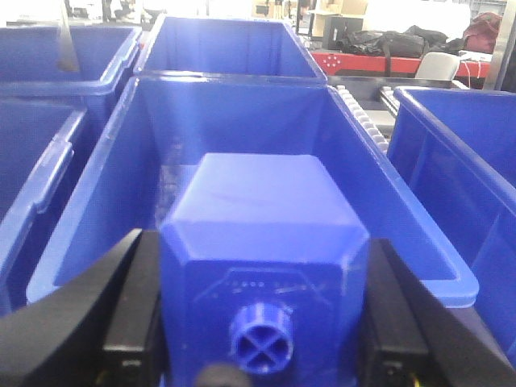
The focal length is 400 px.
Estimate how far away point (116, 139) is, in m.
0.49
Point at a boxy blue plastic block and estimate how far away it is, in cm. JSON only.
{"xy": [454, 143], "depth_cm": 54.5}
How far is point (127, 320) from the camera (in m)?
0.08
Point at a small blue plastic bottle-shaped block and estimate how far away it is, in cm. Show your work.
Location: (264, 239)
Endpoints: (162, 270), (365, 270)
Size in pixels = 365 - 162 = 203 px
Real size ~ 4.1 cm
Depth = focal length * real size / size in pixels = 400 * 4.1 / 203 = 8.1 cm
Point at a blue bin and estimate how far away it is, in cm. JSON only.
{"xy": [206, 47], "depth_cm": 107.7}
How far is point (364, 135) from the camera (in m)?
0.55
